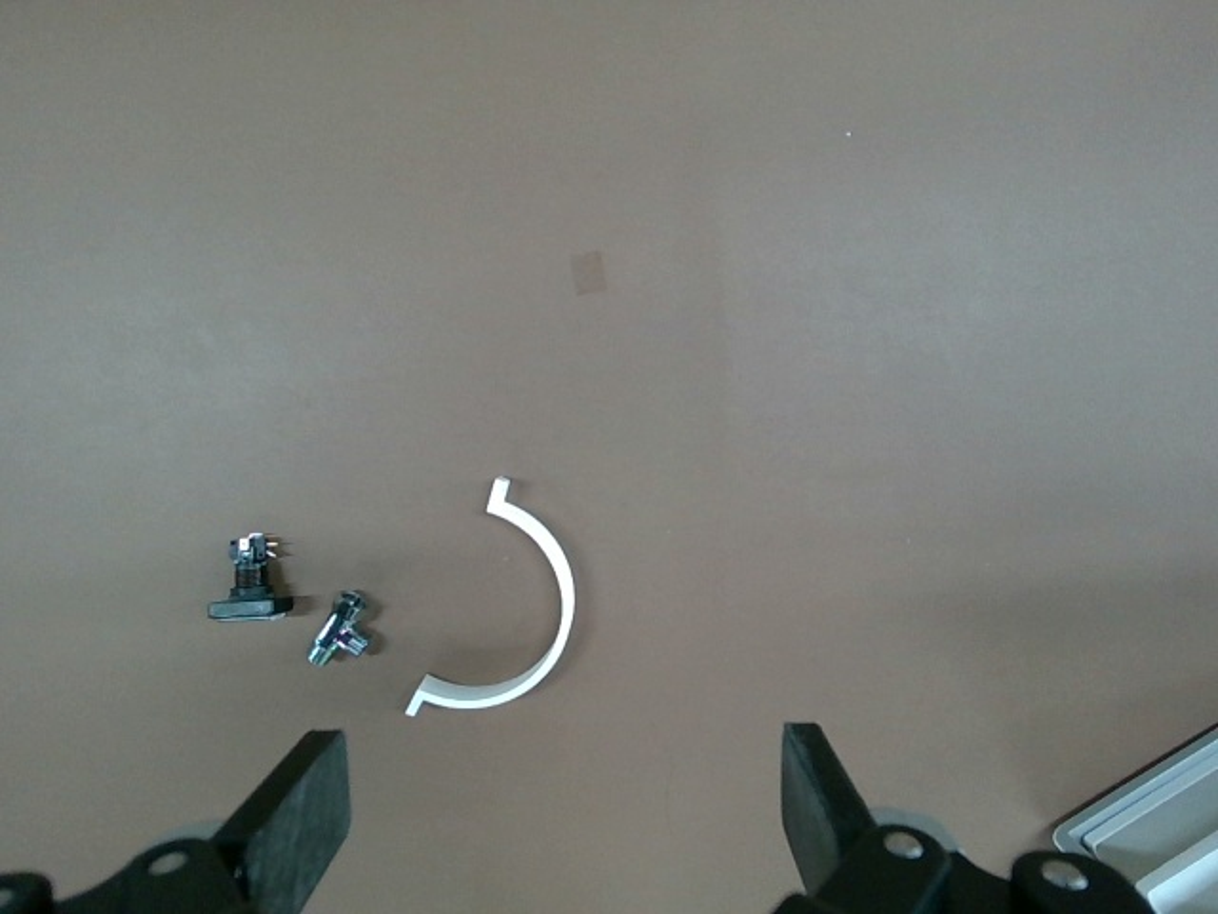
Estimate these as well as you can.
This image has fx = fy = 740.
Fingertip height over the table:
40 cm
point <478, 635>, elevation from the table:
0 cm
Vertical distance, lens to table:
56 cm
